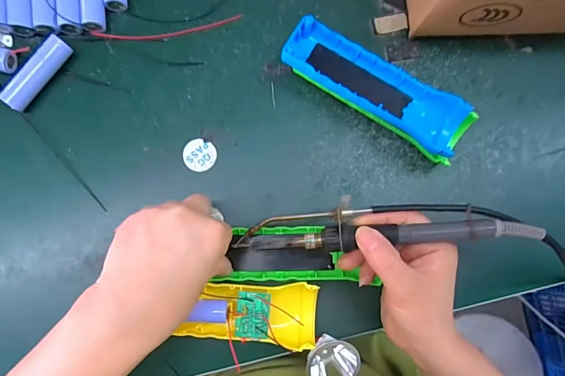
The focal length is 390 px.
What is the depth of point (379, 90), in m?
0.306
